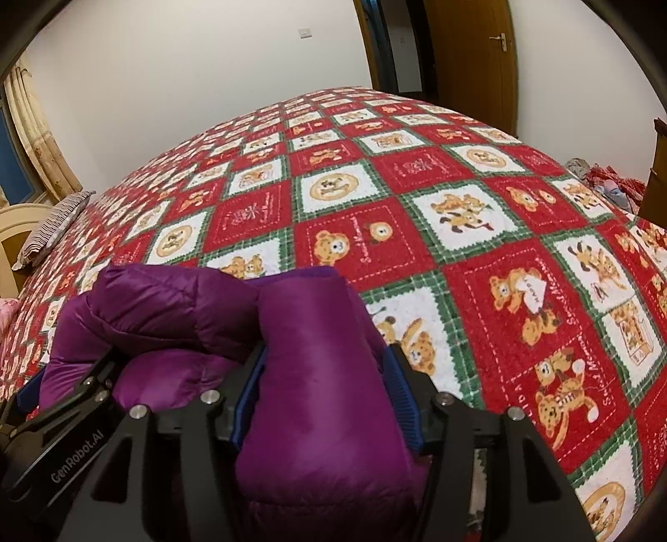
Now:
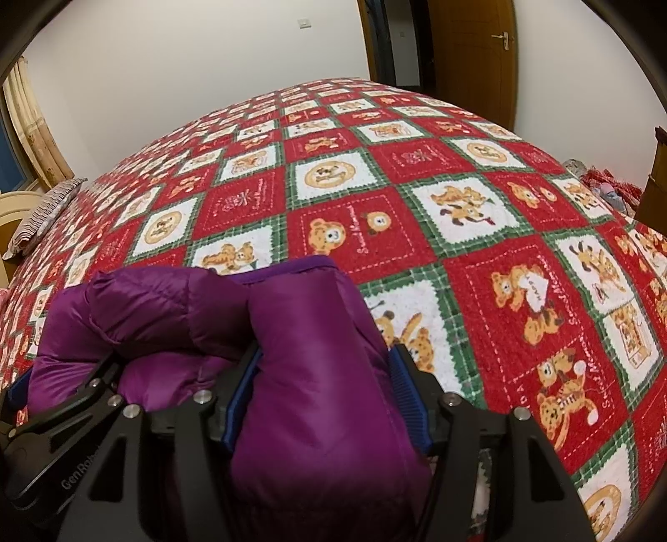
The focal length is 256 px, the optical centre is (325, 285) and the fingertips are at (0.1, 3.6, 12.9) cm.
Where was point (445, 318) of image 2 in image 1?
[445, 322]
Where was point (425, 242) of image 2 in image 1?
[425, 250]
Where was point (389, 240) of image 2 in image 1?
[391, 249]
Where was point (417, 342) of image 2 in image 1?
[418, 345]
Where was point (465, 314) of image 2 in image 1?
[464, 318]
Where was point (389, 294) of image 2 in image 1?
[390, 300]
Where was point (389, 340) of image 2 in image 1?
[389, 343]
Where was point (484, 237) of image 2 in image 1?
[483, 243]
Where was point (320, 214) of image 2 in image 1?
[325, 225]
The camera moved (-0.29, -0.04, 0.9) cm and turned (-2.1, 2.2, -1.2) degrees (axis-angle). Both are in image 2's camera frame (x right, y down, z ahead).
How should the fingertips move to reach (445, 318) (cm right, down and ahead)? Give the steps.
Match in image 1: (445, 322)
Lens distortion: small
With the camera's turn undone = (445, 322) rotated by (2.1, -2.2, 1.2) degrees = (432, 314)
Disparity in x = 432 - 445 = -13 px
Pixels from centre = 432 - 325 = 107 px
Depth = (focal length * move right - pixels from centre * move ahead) / disparity = (256 * (-0.29) - 107 * 0.9) / (-13) = (-74.24 - 96.3) / (-13) = -170.54 / (-13) = 13.1 cm
Right of the camera ~ 6.7 cm
Down from the camera ~ 1.9 cm
Offset = (right, down, depth) - fingertips = (6.7, 1.9, 13.1) - (0.1, 3.6, 12.9) = (6.6, -1.7, 0.2) cm
Between the fingers? no
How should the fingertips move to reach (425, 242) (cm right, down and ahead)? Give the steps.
Match in image 1: (425, 250)
Lens distortion: small
With the camera's turn undone = (425, 250) rotated by (2.1, -2.2, 1.2) degrees = (415, 243)
Disparity in x = 415 - 425 = -10 px
Pixels from centre = 415 - 325 = 90 px
Depth = (focal length * move right - pixels from centre * move ahead) / disparity = (256 * (-0.29) - 90 * 0.9) / (-10) = (-74.24 - 81) / (-10) = -155.24 / (-10) = 15.5 cm
Right of the camera ~ 6.5 cm
Down from the camera ~ -2.8 cm
Offset = (right, down, depth) - fingertips = (6.5, -2.8, 15.5) - (0.1, 3.6, 12.9) = (6.4, -6.4, 2.6) cm
Between the fingers? no
